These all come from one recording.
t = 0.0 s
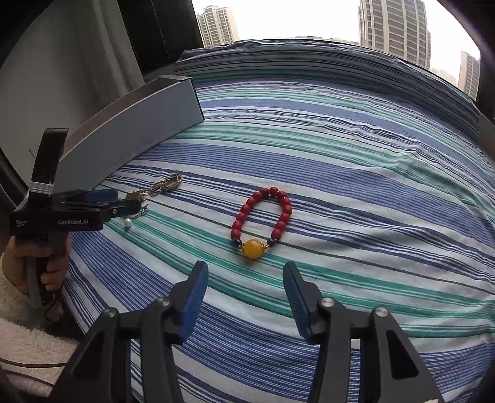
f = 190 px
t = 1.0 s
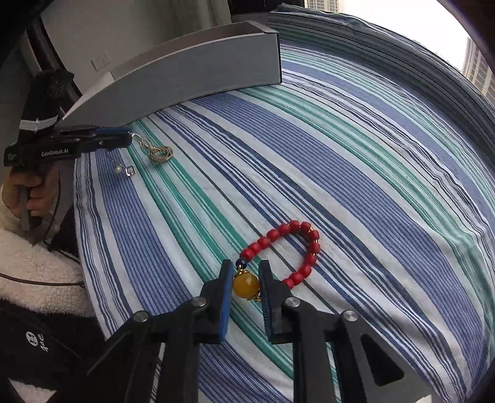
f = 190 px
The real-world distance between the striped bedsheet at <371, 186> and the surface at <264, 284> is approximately 155 millimeters.
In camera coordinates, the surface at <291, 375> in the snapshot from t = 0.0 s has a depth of 99 millimeters.
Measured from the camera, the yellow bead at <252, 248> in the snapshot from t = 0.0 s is 155 millimeters away.
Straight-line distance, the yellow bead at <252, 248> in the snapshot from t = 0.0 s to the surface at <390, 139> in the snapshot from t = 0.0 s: 293 millimeters.
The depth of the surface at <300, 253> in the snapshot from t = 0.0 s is 158 millimeters.
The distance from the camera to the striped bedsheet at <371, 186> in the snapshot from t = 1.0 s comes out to 166 millimeters.
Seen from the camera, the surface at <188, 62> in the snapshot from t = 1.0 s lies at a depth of 220 millimeters.
